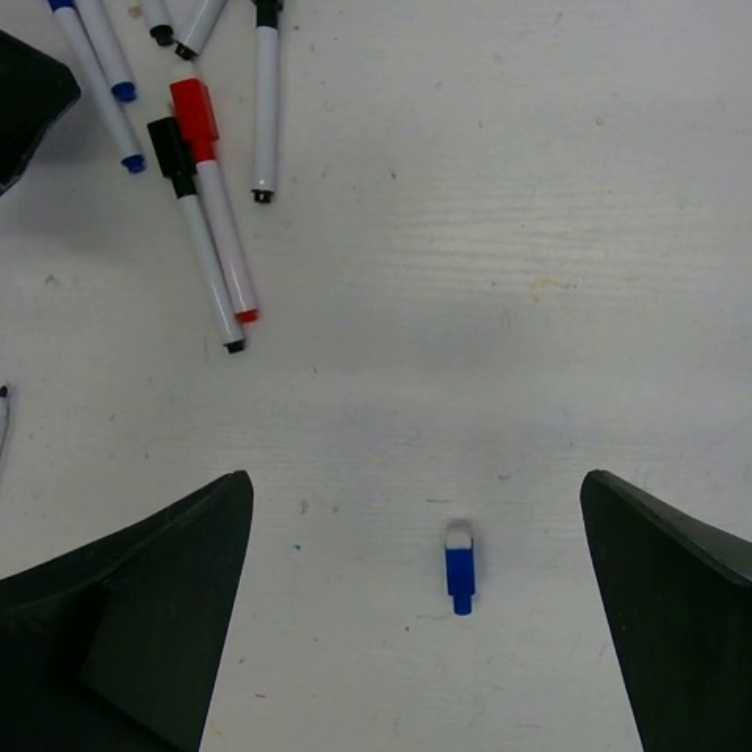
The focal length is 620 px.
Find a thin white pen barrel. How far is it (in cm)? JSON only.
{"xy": [209, 171], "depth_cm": 26.5}
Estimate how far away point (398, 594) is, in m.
0.294
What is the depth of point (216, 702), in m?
0.311
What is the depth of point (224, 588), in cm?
12.8
